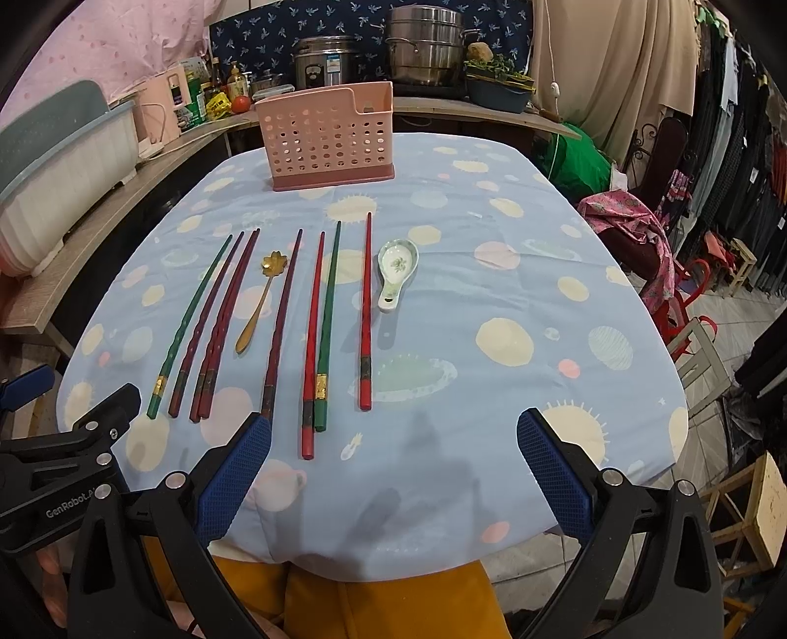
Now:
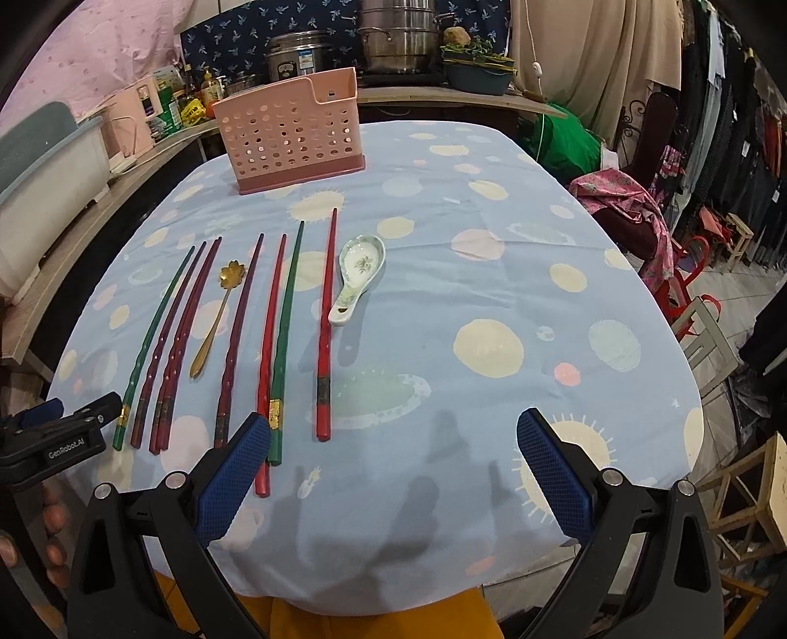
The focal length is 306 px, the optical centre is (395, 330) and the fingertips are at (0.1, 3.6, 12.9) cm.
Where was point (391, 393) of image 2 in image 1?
[424, 373]
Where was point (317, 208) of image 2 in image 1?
[352, 211]
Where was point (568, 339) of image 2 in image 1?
[571, 340]
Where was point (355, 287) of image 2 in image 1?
[393, 283]
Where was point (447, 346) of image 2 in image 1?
[470, 338]
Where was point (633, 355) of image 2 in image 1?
[626, 358]
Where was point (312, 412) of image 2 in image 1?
[355, 387]
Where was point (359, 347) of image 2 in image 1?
[396, 334]
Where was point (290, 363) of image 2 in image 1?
[334, 345]
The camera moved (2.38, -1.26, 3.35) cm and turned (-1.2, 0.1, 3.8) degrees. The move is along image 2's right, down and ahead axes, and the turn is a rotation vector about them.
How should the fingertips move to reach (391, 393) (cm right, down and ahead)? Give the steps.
Match in image 1: (424, 373)
Lens distortion: small
With the camera's turn undone = (424, 373) rotated by (1.2, -0.1, -3.8) degrees = (426, 364)
Disparity in x = 426 - 391 = 35 px
Pixels from centre = 426 - 395 = 31 px
Depth = (focal length * move right - pixels from centre * move ahead) / disparity = (306 * 2.38 - 31 * 3.35) / 35 = (728.28 - 103.85) / 35 = 624.43 / 35 = 17.8 cm
Right of the camera = (x - centre x) * depth / focal length = (391 - 395) * 17.8 / 306 = -0.2 cm
Down from the camera = (y - centre y) * depth / focal length = (393 - 330) * 17.8 / 306 = 3.7 cm
From the fingertips = (right, down, depth) - fingertips = (-0.2, 3.7, 17.8) - (0.1, 3.6, 12.9) = (-0.3, 0.1, 4.9) cm
Between the fingers? no
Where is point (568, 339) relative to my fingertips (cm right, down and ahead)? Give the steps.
Match in image 1: (571, 340)
Lens distortion: too large to triangulate
Depth ≈ 19.5 cm
Right of the camera ≈ 12.5 cm
Down from the camera ≈ 0.6 cm
From the fingertips = (right, down, depth) - fingertips = (12.5, 0.6, 19.5) - (0.1, 3.6, 12.9) = (12.4, -3.0, 6.6) cm
Between the fingers? no
